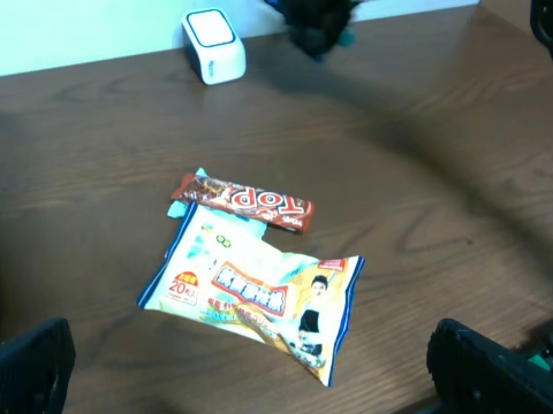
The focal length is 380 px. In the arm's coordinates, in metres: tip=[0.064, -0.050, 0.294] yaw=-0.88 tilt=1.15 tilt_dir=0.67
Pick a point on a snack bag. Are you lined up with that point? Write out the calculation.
Snack bag: pixel (266, 293)
Where the gripper would land if lowered vertically: below the image
Error right in the image ≈ 0.037 m
Error up in the image ≈ 0.150 m
Image right, in the arm's axes = (cos(yaw), sin(yaw)) = (cos(-0.88), sin(-0.88)) = (0.637, -0.771)
Image up, in the arm's axes = (-sin(yaw), cos(yaw)) = (0.771, 0.637)
Move = error right × image right + error up × image up = 0.037 × (0.637, -0.771) + 0.150 × (0.771, 0.637) = (0.139, 0.067) m
Goal = tip + move = (0.064, -0.050) + (0.139, 0.067) = (0.203, 0.017) m
Distance to move = √(0.139² + 0.067²) = 0.154 m
Lined up (within 0.02 m)? 0.154 ≥ 0.02, so no
